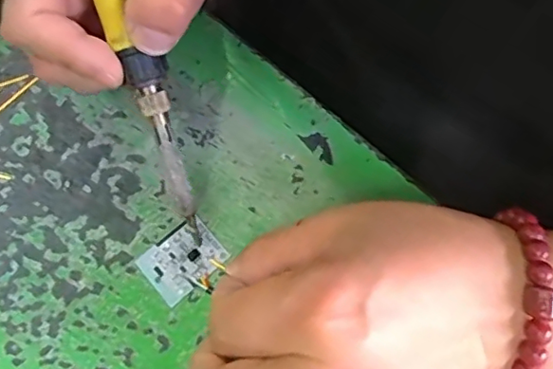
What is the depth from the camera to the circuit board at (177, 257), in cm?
23.6
